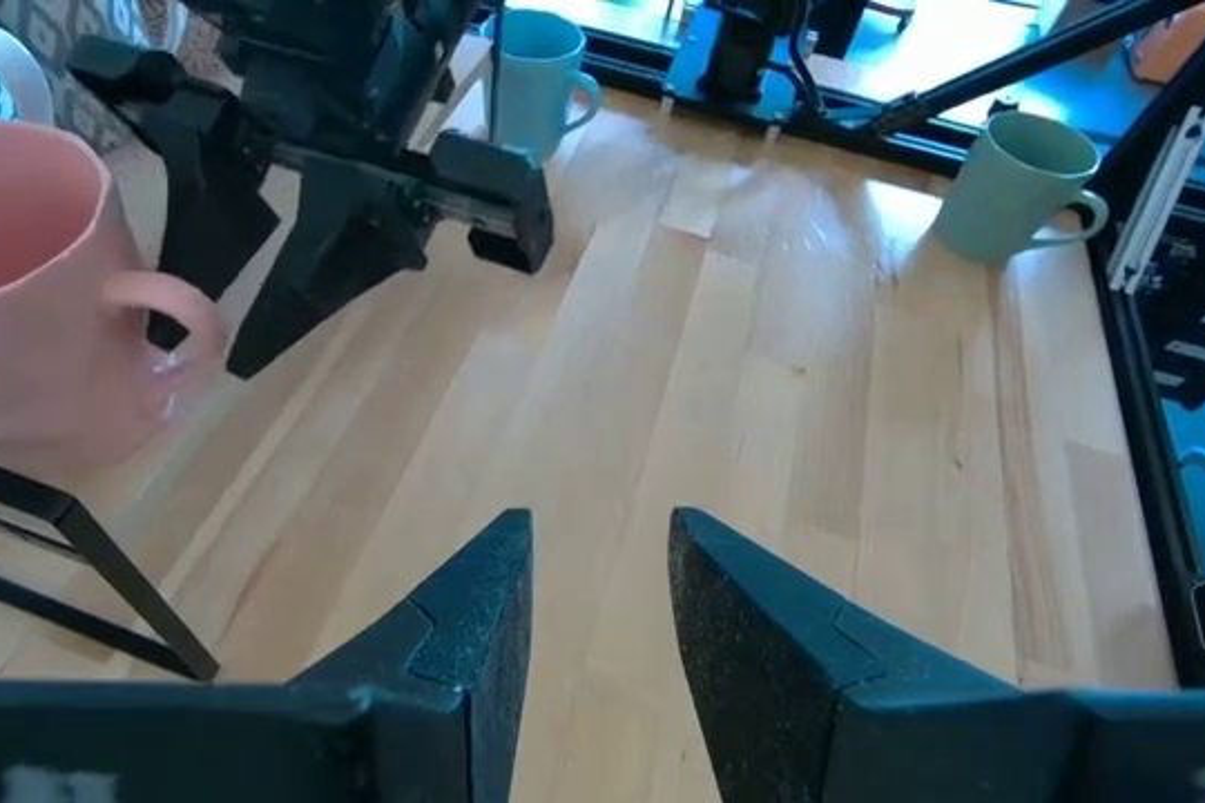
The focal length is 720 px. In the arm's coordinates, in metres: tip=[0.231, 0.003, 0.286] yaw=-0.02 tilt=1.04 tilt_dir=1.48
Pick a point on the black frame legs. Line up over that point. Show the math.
Black frame legs: at (137, 583)
Where the gripper would land: below the picture
Error right in the picture ≈ -0.144 m
Error up in the picture ≈ 0.071 m
Picture right, in the arm's axes = (cos(yaw), sin(yaw)) = (cos(-0.02), sin(-0.02)) = (1.000, -0.020)
Picture up, in the arm's axes = (-sin(yaw), cos(yaw)) = (0.020, 1.000)
Move = error right * picture right + error up * picture up = -0.144 * (1.000, -0.020) + 0.071 * (0.020, 1.000) = (-0.143, 0.074) m
New position = tip + move = (0.231, 0.003) + (-0.143, 0.074) = (0.088, 0.077) m
Distance to move = sqrt((-0.143)^2 + 0.074^2) = 0.161 m
Already lined up (within 0.02 m)? 0.161 >= 0.02, so no
